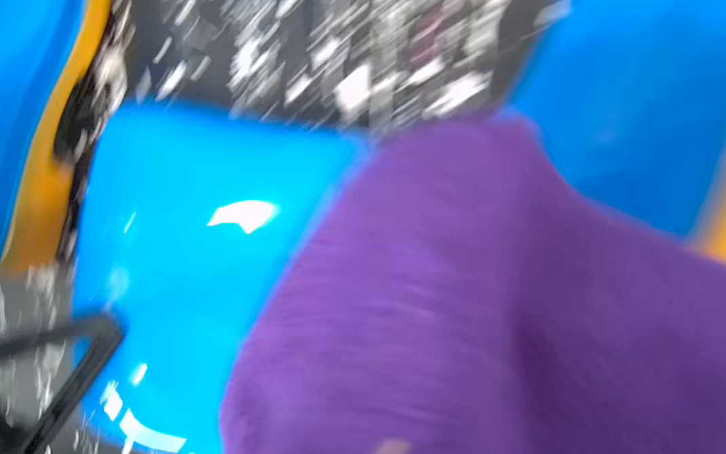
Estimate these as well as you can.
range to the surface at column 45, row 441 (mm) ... 213
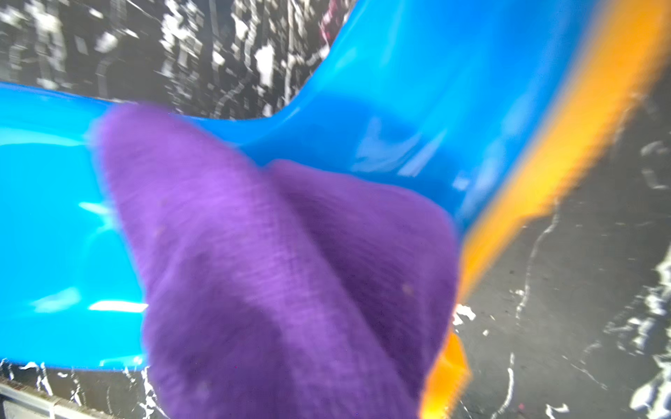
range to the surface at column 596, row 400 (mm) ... 141
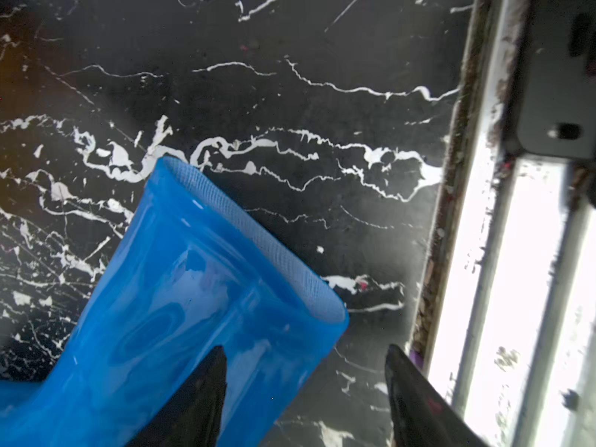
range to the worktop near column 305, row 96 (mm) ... 135
